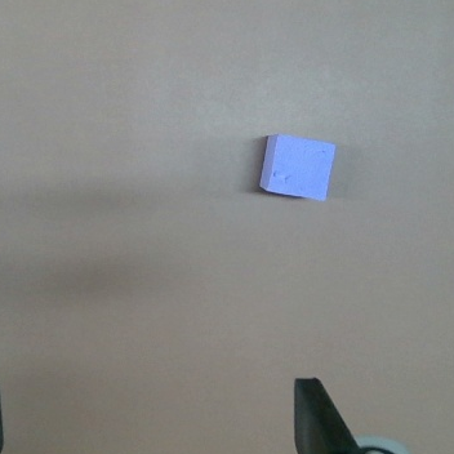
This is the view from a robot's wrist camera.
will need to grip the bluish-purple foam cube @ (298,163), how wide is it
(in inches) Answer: 2.6 in
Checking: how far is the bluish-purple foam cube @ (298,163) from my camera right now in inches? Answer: 19.8 in
